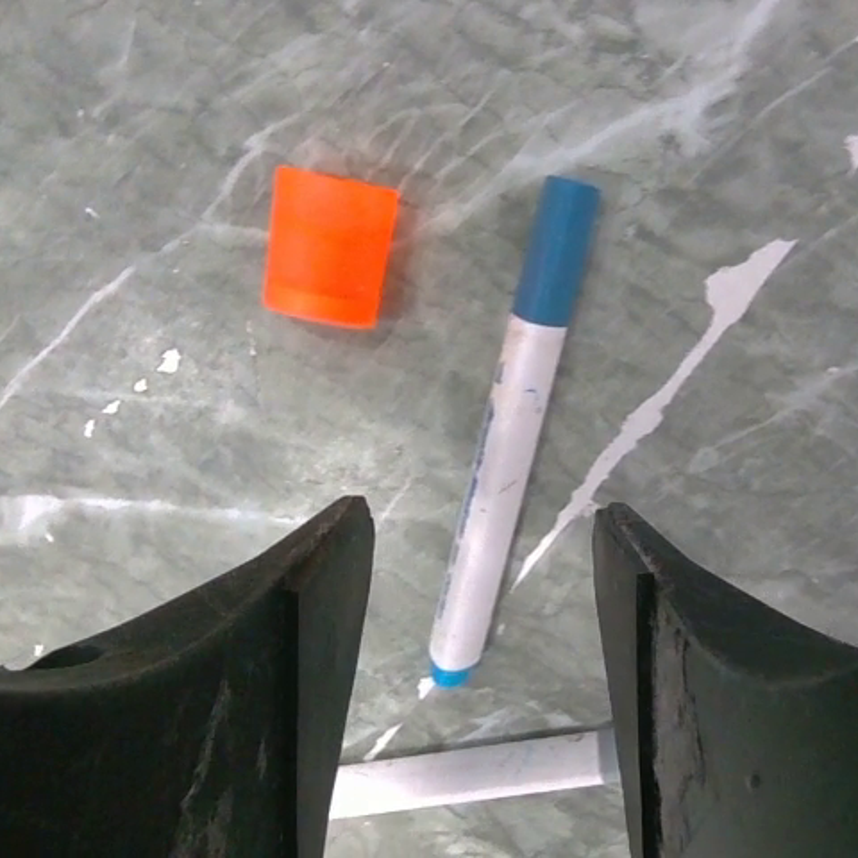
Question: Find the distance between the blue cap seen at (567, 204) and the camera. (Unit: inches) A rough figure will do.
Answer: around 6 in

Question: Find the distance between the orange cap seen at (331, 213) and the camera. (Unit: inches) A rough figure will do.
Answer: around 6 in

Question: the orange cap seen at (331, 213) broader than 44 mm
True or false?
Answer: false

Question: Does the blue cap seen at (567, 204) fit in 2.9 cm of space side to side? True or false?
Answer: true

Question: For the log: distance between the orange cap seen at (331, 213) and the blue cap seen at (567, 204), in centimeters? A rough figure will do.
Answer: around 5 cm

